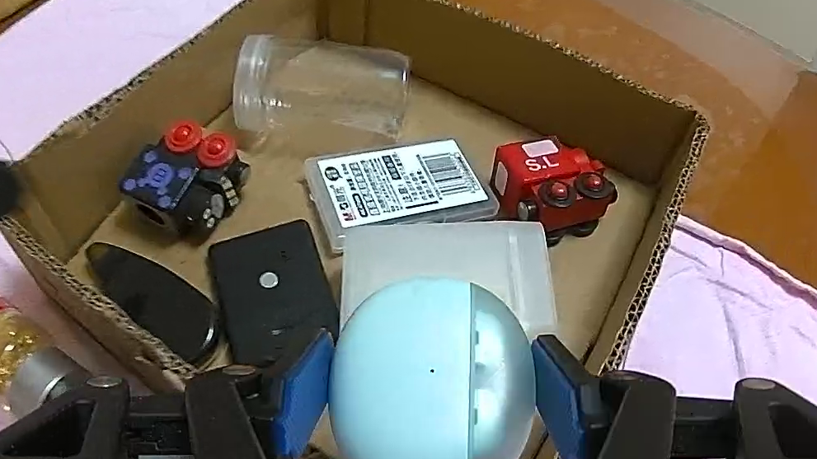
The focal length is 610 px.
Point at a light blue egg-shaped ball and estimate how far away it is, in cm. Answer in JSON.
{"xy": [429, 389], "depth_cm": 12.3}
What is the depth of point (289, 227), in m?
0.28
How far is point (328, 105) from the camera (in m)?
0.31
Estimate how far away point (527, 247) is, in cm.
24.5
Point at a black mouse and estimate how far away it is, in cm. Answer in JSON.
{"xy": [149, 298], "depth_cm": 25.3}
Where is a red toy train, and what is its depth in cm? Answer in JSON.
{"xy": [553, 179], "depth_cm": 30.2}
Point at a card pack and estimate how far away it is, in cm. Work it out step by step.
Position in the image: (401, 187)
Edges: (316, 208), (473, 171)
Size in pixels = √((473 − 316)² + (208 − 171)²) = 161 px
Real size ≈ 8.4 cm
Depth = focal length × real size ÷ size in pixels = 610 × 8.4 ÷ 161 = 31.8 cm
